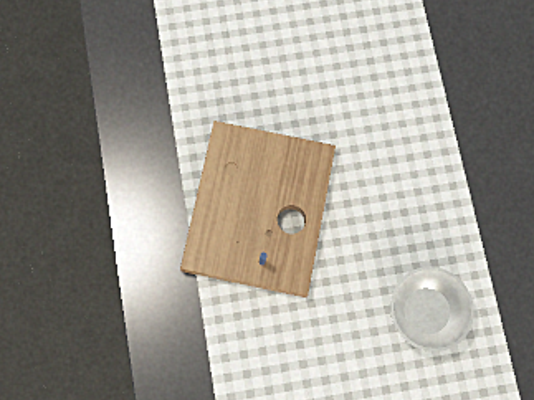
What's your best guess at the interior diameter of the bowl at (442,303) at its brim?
3.7in.
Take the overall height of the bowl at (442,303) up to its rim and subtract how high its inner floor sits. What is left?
1.2in.
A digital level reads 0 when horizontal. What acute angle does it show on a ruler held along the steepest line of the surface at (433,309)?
0°.
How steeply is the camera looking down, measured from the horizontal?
78°.
